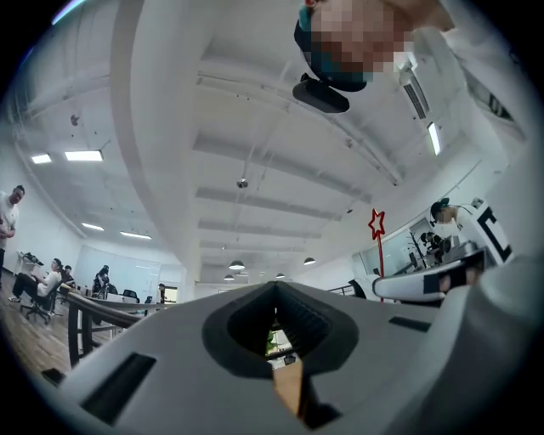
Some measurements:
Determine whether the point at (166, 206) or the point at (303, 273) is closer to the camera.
point at (166, 206)
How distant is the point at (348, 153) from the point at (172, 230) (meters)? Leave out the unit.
4.10
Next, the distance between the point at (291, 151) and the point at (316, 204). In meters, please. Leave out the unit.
2.26
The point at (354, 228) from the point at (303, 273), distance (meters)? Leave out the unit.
3.79
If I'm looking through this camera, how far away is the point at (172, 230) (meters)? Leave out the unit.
2.07
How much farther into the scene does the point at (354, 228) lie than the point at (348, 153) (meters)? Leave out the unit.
2.25
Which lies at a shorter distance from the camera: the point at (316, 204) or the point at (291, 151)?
point at (291, 151)
